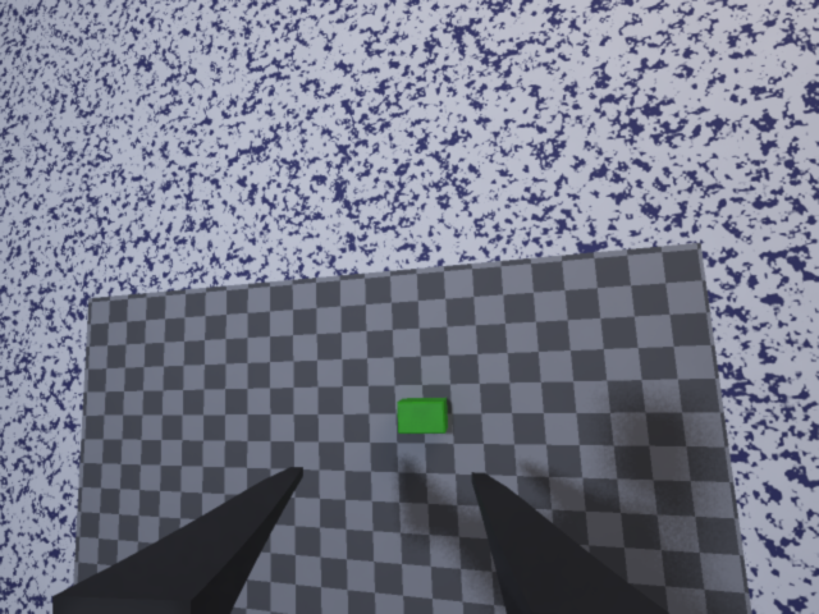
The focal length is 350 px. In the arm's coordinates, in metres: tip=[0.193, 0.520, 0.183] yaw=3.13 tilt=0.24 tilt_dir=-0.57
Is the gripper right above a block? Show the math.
Block: pixel (422, 416)
Spot straight below the gripper: (424, 423)
Gap right in the picture ~ -0.002 m
Gap up in the picture ~ 0.004 m
Picture right, in the arm's axes = (cos(yaw), sin(yaw)) = (cos(3.13), sin(3.13)) = (-1.000, 0.012)
Picture up, in the arm's axes = (-sin(yaw), cos(yaw)) = (-0.012, -1.000)
Move = gap right * picture right + gap up * picture up = -0.002 * (-1.000, 0.012) + 0.004 * (-0.012, -1.000) = (0.002, -0.004) m
Goal = tip + move = (0.193, 0.520) + (0.002, -0.004) = (0.195, 0.516) m
Length of the move = sqrt(0.002**2 + (-0.004)**2) = 0.004 m
Lined up (within 0.02 m)? 0.004 < 0.02, so yes
